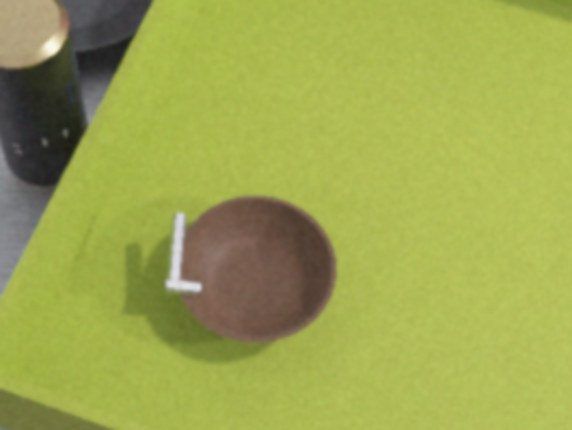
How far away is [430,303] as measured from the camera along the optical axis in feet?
2.215

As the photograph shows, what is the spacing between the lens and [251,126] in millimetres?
725

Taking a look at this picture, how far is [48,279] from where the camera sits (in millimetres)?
633

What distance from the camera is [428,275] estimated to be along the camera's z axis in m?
0.683

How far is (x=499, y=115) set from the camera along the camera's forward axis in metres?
0.738
